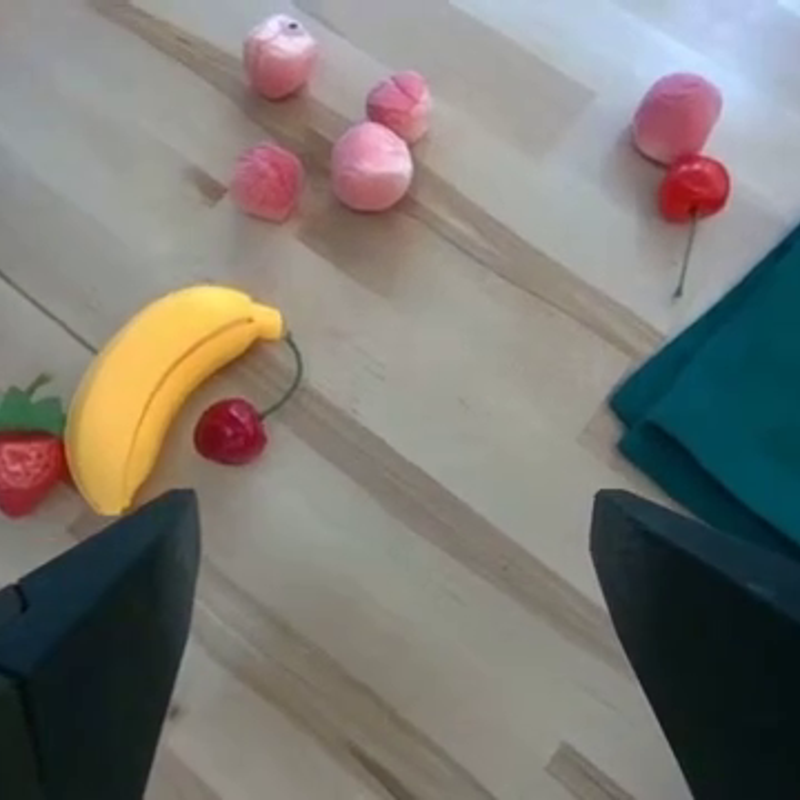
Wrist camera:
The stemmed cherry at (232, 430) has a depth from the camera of 25.7 centimetres.
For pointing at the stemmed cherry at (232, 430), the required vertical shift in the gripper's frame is down.
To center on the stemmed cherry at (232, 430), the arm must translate left.
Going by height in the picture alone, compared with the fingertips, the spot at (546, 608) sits lower.
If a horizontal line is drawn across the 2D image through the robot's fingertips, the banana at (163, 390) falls above it.
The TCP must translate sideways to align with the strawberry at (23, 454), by 12.4 centimetres left.
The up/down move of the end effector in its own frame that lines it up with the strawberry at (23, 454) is 5.0 centimetres down.
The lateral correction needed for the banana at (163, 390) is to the left.
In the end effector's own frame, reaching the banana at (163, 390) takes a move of 7.6 centimetres left, 3.1 centimetres down and 14.2 centimetres forward.
